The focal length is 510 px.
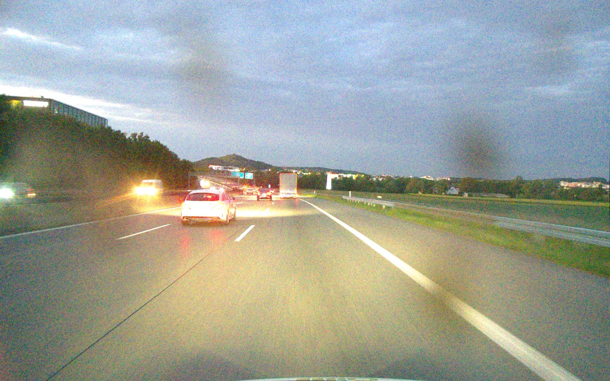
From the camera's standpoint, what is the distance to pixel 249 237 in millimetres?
15849

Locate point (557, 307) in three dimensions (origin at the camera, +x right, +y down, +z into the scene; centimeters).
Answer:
(331, 153, 686)

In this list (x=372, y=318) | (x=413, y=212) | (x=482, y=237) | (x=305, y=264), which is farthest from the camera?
(x=413, y=212)

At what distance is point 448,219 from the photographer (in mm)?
21210

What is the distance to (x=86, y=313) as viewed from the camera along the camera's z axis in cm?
616

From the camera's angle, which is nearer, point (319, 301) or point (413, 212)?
point (319, 301)

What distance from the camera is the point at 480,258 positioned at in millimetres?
11615

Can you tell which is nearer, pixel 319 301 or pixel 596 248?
pixel 319 301

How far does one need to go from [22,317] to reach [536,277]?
803 centimetres

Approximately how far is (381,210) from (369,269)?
79.8 feet

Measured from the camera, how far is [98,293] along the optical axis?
7386mm

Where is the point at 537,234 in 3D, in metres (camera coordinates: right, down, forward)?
(6.36, 1.26, 14.37)

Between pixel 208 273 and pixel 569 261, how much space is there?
760cm

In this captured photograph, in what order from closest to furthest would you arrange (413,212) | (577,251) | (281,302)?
(281,302)
(577,251)
(413,212)

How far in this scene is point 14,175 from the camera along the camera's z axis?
210 ft

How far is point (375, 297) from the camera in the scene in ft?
24.1

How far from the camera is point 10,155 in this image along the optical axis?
71249 mm

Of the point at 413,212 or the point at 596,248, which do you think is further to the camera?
the point at 413,212

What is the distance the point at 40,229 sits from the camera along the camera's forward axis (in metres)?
18.3

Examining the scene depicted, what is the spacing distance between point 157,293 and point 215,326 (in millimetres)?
1976

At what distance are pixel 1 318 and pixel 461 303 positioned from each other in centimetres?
570

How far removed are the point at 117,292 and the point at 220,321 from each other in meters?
2.32

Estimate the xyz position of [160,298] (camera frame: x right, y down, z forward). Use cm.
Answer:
(-206, 146, 706)
